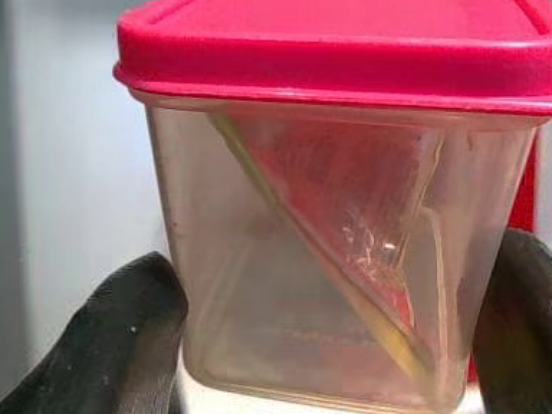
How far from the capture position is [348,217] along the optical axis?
0.090m

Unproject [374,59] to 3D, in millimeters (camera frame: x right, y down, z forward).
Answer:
(12, -18, 71)

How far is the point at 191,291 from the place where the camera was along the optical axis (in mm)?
107

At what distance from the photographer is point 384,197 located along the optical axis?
0.085m

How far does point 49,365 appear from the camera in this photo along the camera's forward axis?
67 mm

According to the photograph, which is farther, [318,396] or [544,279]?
[318,396]

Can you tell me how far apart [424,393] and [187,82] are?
0.070 metres

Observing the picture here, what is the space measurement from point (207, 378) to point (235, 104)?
62 mm

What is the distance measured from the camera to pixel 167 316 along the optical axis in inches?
3.79

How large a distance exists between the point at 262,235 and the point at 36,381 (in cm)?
4.4

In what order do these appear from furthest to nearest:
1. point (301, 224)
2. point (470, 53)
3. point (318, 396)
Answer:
point (318, 396) → point (301, 224) → point (470, 53)

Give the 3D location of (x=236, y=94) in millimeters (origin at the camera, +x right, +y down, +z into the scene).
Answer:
(-5, -14, 76)

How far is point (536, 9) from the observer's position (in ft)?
0.271

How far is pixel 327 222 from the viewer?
0.092 m

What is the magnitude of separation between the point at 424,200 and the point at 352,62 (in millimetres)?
23

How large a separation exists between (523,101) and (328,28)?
0.085 ft

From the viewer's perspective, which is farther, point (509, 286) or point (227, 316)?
point (227, 316)

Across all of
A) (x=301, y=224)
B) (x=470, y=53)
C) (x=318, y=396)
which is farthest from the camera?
(x=318, y=396)

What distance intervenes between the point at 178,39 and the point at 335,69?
20mm

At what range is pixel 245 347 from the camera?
112 mm

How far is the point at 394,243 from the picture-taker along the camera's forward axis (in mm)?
90

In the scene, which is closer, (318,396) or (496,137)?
(496,137)

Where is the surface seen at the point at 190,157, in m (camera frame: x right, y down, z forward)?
(-0.013, -0.007, 0.088)
